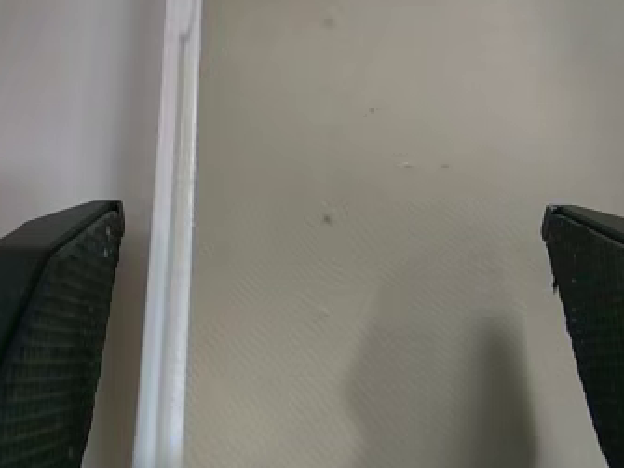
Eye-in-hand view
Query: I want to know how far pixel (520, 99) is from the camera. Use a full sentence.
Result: The distance between the camera and pixel (520, 99) comes out to 12.6 cm.
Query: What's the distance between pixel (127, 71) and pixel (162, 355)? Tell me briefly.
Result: Pixel (127, 71) and pixel (162, 355) are 5.3 cm apart.
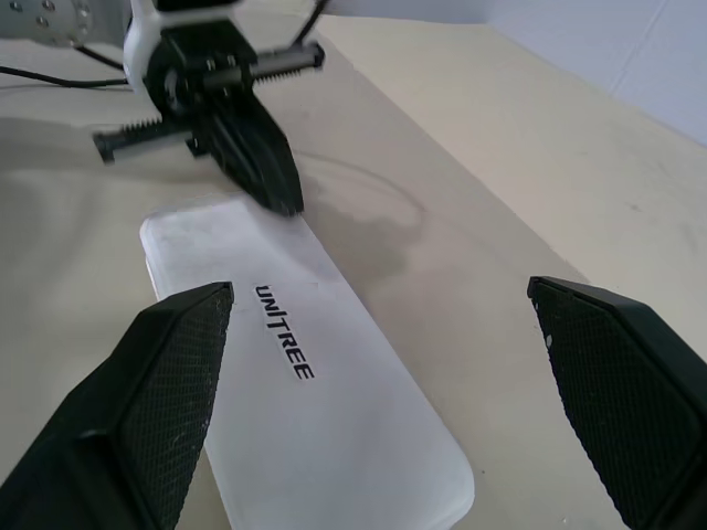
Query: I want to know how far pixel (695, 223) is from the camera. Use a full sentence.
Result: The distance between the camera and pixel (695, 223) comes out to 42.2 cm.
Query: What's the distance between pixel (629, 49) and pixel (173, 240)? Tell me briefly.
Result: Pixel (629, 49) and pixel (173, 240) are 72.1 cm apart.
